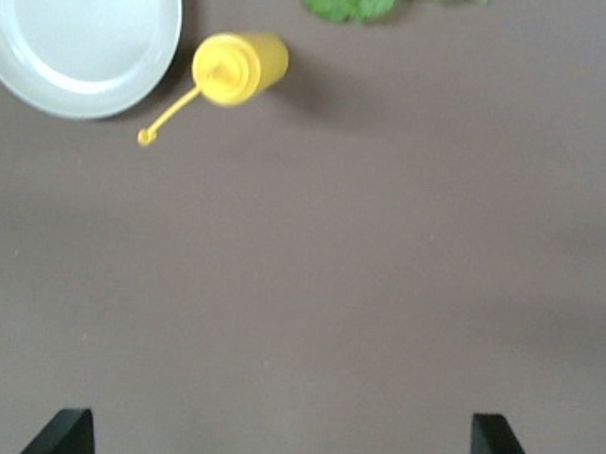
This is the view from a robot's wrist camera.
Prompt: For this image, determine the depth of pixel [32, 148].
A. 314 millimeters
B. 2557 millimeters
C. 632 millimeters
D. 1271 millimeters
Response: C

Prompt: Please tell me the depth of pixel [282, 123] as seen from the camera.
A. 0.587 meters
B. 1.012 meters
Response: A

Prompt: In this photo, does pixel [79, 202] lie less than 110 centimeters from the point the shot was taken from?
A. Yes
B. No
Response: A

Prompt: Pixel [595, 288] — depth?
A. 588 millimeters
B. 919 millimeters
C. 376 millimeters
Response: A

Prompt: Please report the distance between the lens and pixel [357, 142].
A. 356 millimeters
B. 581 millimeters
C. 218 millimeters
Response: B

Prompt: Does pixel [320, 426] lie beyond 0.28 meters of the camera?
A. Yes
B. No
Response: A

